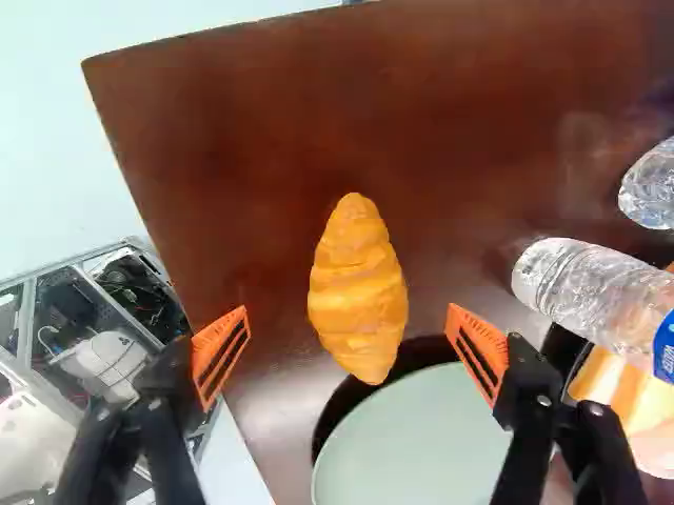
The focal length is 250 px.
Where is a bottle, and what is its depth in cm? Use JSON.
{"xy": [612, 299], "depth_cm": 14.2}
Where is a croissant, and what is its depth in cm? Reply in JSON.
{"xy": [356, 300], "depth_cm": 15.3}
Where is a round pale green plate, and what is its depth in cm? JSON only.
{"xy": [424, 442], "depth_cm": 25.4}
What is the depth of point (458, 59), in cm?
16.3
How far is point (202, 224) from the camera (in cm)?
17.0
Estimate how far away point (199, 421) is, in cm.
12.3
